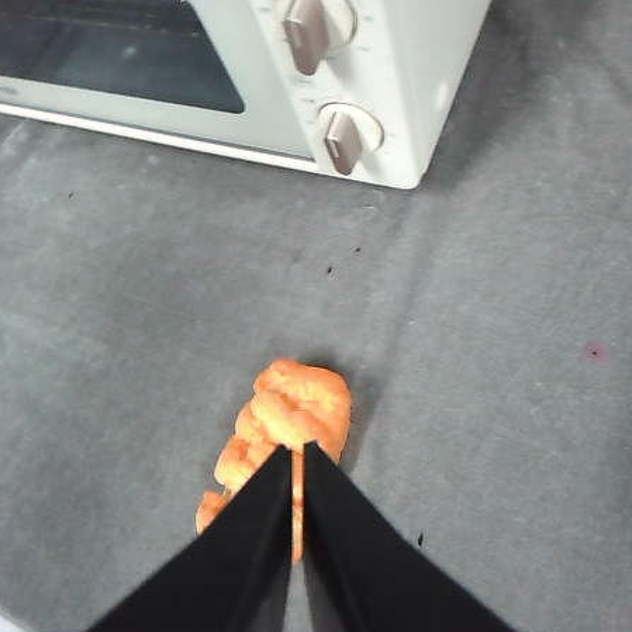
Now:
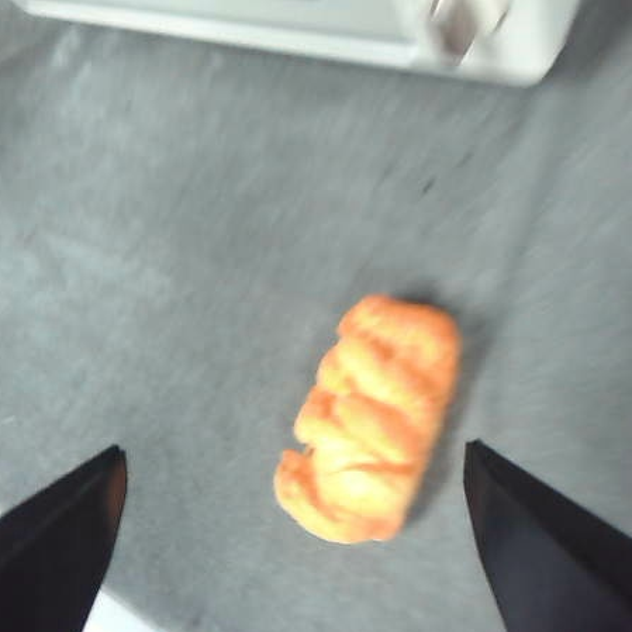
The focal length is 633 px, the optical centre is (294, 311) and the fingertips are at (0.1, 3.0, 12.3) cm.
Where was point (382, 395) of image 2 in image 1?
[288, 440]
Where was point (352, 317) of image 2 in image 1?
[265, 377]
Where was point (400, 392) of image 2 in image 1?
[302, 437]
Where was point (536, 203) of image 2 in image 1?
[412, 286]
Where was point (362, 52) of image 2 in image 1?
[274, 161]
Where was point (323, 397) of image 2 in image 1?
[239, 444]
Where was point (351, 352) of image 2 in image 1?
[263, 406]
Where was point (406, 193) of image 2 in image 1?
[311, 276]
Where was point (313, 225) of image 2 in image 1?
[233, 301]
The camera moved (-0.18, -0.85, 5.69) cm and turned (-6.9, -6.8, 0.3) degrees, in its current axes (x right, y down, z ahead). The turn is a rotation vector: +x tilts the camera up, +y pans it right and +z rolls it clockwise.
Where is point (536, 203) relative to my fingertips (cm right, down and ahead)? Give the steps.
Match in image 1: (412, 286)
Lens distortion: small
With the camera's turn undone = (412, 286) rotated by (6.9, 6.8, -0.3) degrees = (494, 206)
Disparity in x = 494 - 536 = -42 px
Pixels from centre = 494 - 294 = 200 px
Depth = (focal length · move right - pixels from centre · move ahead) / disparity = (633 · (-0.18) - 200 · 5.69) / (-42) = (-113.94 - 1138) / (-42) = -1251.94 / (-42) = 29.8 cm
Right of the camera = (x - centre x) · depth / focal length = (536 - 294) · 29.8 / 633 = 11.4 cm
Down from the camera = (y - centre y) · depth / focal length = (203 - 311) · 29.8 / 633 = -5.1 cm
Offset = (right, down, depth) - fingertips = (11.4, -5.1, 29.8) - (0.1, 3.0, 12.3) = (11.3, -8.1, 17.5) cm
Between the fingers? no
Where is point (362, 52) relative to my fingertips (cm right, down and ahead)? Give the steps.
Match in image 1: (274, 161)
Lens distortion: small
With the camera's turn undone = (274, 161) rotated by (6.9, 6.8, -0.3) degrees = (349, 77)
Disparity in y = 77 - 52 = 25 px
Pixels from centre = 77 - 311 = -234 px
Depth = (focal length · move down - pixels from centre · move ahead) / disparity = (633 · (-0.85) - (-234) · 5.69) / 25 = (-538.05 - (-1331.46)) / 25 = 793.41 / 25 = 31.7 cm
Right of the camera = (x - centre x) · depth / focal length = (362 - 294) · 31.7 / 633 = 3.4 cm
Down from the camera = (y - centre y) · depth / focal length = (52 - 311) · 31.7 / 633 = -13.0 cm
Offset = (right, down, depth) - fingertips = (3.4, -13.0, 31.7) - (0.1, 3.0, 12.3) = (3.3, -16.0, 19.4) cm
Between the fingers? no
